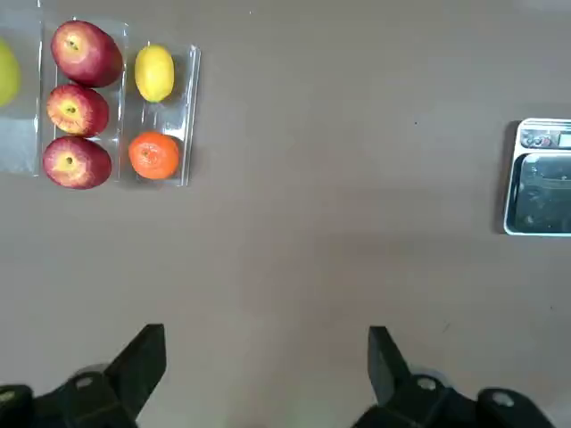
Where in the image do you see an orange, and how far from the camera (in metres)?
(153,155), 0.524 metres

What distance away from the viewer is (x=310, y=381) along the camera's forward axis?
0.691 metres

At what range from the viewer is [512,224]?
618 millimetres

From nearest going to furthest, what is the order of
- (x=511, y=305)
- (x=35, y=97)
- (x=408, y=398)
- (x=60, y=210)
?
(x=408, y=398) → (x=35, y=97) → (x=60, y=210) → (x=511, y=305)

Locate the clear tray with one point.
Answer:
(190, 107)

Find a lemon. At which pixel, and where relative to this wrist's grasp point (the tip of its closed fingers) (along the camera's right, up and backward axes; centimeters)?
(153, 72), offset (-18.6, 26.4, -34.5)

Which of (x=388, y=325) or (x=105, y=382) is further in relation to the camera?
(x=388, y=325)

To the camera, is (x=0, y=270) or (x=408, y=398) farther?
(x=0, y=270)

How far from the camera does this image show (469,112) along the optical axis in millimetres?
603

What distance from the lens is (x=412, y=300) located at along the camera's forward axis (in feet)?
2.176

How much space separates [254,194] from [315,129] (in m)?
0.157

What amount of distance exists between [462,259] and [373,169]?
9.61 inches

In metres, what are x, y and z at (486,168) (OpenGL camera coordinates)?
(0.360, 0.092, -0.620)

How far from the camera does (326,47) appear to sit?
0.582 metres

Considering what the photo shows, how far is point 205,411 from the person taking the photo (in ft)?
2.302

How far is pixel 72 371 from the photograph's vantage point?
26.91 inches

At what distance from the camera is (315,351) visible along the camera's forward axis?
2.232 ft

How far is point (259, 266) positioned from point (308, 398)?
29.6 cm

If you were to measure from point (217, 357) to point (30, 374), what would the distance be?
14.73 inches

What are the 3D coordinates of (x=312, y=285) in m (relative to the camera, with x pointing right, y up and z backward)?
(0.049, -0.127, -0.656)
